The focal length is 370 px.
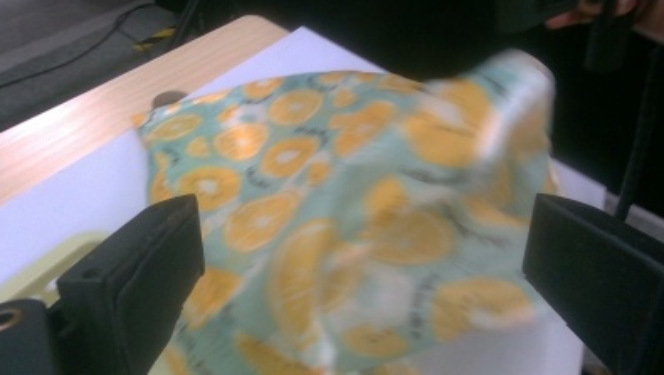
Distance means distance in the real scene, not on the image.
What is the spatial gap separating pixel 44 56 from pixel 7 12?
326 mm

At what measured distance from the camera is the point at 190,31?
1.456 metres

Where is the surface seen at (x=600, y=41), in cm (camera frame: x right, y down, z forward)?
(19.0, -10.3, 25.8)

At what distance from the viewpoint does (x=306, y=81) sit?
1.210 ft

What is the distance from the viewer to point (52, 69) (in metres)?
1.352

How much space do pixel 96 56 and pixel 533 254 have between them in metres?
1.773

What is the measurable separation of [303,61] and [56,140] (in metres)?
0.326

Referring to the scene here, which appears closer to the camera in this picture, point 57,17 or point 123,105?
point 123,105

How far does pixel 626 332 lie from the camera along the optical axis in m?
0.067

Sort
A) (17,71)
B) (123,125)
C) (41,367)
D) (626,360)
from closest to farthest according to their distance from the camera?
(41,367) < (626,360) < (123,125) < (17,71)

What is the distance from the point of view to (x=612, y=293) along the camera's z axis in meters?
0.070

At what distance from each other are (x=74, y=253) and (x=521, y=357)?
365 mm

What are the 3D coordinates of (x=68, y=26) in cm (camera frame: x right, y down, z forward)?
(-111.8, -68.4, 151.3)

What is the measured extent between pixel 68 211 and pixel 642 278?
0.389 metres

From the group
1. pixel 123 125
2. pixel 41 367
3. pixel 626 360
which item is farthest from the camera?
pixel 123 125

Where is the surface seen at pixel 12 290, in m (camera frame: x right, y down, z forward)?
(-0.183, 0.059, 0.204)

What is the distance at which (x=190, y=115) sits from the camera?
1.174 ft

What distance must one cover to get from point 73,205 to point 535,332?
1.456 feet

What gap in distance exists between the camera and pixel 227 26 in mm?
590

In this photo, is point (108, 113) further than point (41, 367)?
Yes

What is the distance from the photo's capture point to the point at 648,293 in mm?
63

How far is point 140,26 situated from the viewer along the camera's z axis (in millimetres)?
1618

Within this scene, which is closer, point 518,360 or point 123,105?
point 518,360
